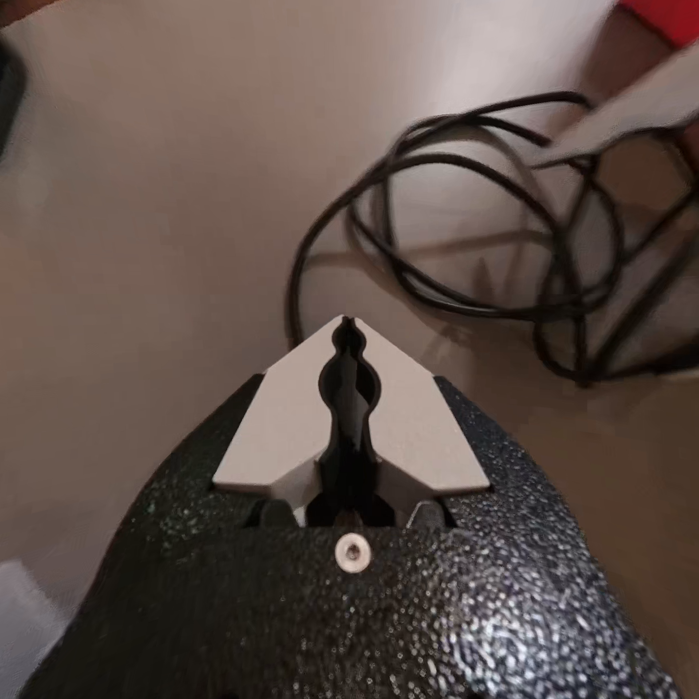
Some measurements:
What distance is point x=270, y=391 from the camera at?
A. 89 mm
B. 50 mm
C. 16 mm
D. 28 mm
A. 89 mm
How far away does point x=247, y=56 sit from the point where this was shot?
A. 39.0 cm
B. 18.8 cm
B. 18.8 cm
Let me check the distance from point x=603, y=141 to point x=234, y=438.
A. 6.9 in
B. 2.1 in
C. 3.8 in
A. 6.9 in
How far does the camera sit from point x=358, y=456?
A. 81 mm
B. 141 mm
B. 141 mm
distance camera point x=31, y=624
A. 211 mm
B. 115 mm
B. 115 mm
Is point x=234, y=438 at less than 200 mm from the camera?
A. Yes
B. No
A. Yes
